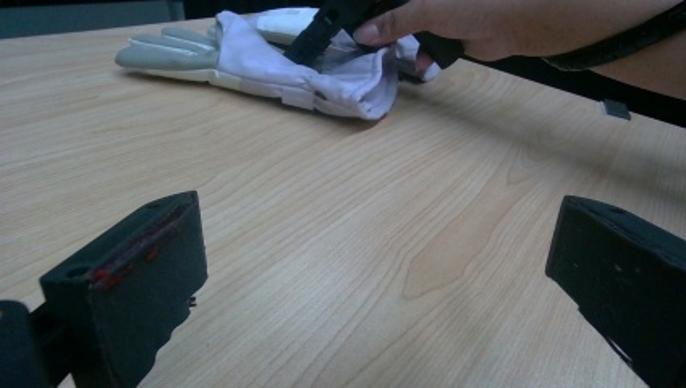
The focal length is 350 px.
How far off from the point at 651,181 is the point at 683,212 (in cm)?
3.5

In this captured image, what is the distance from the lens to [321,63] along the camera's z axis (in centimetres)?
31.2

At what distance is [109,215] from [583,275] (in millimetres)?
199

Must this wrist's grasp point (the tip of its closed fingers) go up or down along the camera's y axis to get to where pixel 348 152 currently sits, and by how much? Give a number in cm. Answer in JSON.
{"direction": "up", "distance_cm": 3.7}

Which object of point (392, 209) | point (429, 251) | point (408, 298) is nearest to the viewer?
point (408, 298)

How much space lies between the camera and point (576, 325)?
15.3 cm

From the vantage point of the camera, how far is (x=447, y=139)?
280mm

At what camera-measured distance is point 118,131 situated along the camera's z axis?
24.1 centimetres

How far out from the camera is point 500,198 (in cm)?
22.4

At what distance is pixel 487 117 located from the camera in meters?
0.32

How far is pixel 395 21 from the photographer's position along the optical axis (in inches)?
10.49

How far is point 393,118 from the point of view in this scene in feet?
0.98

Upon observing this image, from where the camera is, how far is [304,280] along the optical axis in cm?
15.8

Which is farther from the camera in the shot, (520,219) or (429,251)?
(520,219)

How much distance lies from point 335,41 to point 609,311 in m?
0.31

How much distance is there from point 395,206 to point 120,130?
0.641ft

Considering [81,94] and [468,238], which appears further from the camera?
[81,94]

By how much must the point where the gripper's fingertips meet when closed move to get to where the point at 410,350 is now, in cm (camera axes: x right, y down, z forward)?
(1.6, 5.3, 2.3)

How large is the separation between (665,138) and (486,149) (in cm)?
18.8

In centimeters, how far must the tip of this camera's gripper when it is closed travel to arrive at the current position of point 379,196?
10.0

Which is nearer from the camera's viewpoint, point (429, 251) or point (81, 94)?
point (429, 251)

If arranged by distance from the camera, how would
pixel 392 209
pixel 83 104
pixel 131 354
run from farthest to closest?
pixel 83 104 > pixel 392 209 > pixel 131 354

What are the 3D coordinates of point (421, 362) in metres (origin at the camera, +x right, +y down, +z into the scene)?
(0.030, 0.064, 0.132)

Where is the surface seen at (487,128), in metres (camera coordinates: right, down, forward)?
(0.125, -0.057, 0.302)

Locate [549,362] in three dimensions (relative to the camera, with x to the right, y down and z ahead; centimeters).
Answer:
(8.1, 6.6, 13.7)

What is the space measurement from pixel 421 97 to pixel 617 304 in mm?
297

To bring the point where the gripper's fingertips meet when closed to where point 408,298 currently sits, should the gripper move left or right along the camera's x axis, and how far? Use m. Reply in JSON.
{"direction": "right", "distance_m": 0.019}
